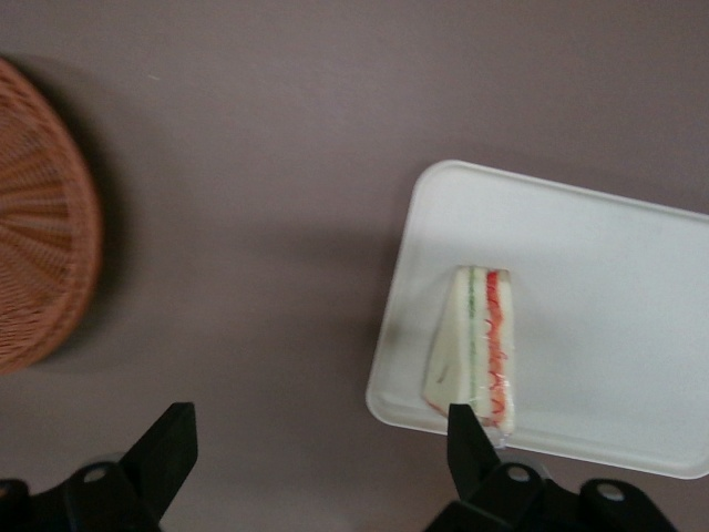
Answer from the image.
<question>What's the lateral misalignment of the reddish-brown woven basket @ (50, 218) relative to the jaws?</question>
<answer>Left 26.3 cm.</answer>
<question>Going by the picture from the wrist, should the gripper shift up or shift down to point at the reddish-brown woven basket?</question>
<answer>Up.</answer>
<question>Report the depth value at the reddish-brown woven basket.</question>
<answer>About 38.4 cm.</answer>
